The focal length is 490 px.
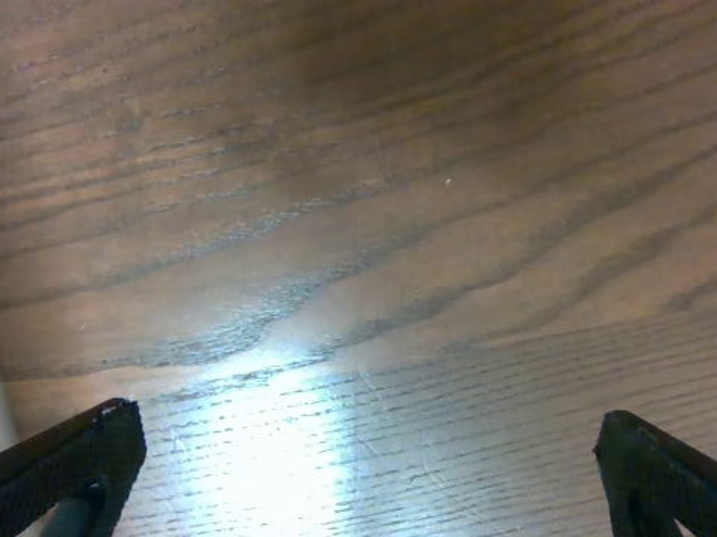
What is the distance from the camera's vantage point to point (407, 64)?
156mm

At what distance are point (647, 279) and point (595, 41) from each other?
0.082m

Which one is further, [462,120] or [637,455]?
[462,120]

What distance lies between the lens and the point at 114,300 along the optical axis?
0.175 m

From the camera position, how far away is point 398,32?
0.154 metres

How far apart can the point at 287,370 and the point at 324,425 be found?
26 millimetres

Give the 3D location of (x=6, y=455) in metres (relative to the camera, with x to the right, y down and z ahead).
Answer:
(-0.051, 0.027, 0.071)

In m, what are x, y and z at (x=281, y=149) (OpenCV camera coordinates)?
(-0.026, -0.040, 0.162)

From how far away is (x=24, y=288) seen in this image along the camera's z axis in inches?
6.90

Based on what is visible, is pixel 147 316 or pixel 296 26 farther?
pixel 147 316

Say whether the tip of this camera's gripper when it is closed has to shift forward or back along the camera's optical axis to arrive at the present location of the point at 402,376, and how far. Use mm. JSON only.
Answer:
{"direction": "forward", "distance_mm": 82}

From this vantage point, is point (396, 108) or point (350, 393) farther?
point (350, 393)

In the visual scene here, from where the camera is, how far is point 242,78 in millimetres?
158

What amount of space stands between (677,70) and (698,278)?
0.231 ft

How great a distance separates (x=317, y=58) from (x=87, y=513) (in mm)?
136

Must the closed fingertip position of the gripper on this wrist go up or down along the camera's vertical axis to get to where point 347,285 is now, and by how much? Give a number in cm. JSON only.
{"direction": "up", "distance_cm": 2.8}

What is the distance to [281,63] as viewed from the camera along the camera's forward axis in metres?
0.157

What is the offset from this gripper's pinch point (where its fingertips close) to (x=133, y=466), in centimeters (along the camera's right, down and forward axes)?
(-4.6, 0.5, 0.2)

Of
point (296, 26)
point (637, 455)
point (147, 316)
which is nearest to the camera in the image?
point (637, 455)

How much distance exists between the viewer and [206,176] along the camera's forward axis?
165 millimetres

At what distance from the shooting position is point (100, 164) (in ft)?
0.542

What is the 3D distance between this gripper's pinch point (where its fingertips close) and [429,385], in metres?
0.087

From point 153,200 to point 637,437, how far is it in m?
0.155

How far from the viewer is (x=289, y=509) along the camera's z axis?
0.190 m

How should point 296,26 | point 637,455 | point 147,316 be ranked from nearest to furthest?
point 637,455 → point 296,26 → point 147,316

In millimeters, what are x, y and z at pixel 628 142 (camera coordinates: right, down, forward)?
(89, -42, 158)

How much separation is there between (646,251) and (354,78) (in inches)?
4.54
